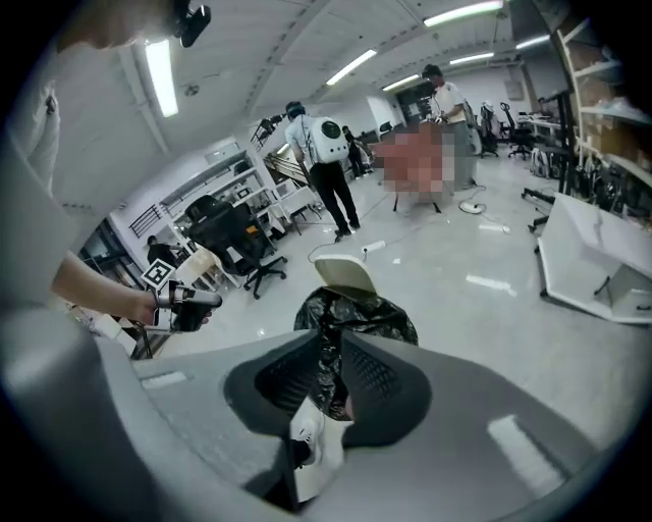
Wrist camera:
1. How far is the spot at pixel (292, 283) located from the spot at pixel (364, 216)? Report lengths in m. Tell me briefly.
My estimate is 1.32 metres.
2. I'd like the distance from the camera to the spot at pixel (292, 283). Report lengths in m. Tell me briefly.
Estimated at 1.55 metres.
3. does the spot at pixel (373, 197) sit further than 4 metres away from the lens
Nope
